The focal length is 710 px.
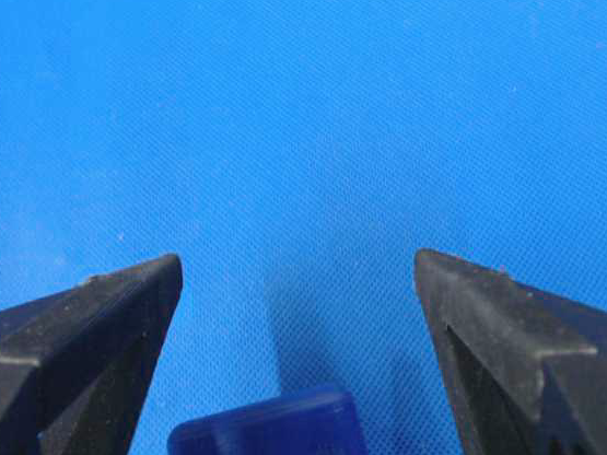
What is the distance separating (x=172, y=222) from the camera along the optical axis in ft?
0.638

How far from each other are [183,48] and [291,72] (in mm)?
35

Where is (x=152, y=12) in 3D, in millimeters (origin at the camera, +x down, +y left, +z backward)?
(-67, 47, -224)

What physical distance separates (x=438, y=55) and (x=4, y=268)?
0.137 m

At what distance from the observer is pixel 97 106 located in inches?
8.28

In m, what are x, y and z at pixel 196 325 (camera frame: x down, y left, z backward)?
(0.025, 0.028, -0.183)

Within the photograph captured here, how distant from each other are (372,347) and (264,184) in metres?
0.054

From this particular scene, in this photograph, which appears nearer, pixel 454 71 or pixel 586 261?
pixel 586 261

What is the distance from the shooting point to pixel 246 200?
0.196 metres

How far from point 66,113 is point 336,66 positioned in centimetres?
8.1

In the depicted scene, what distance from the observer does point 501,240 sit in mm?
188

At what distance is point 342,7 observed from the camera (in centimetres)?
22.1

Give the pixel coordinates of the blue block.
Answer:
[270,431]

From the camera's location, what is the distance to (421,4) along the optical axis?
0.220m

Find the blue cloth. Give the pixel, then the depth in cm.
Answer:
(300, 109), 20.7 cm

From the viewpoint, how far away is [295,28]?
0.219 m

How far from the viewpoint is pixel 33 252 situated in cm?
19.2

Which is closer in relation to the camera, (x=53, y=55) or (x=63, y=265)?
(x=63, y=265)

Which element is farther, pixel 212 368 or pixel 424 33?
pixel 424 33
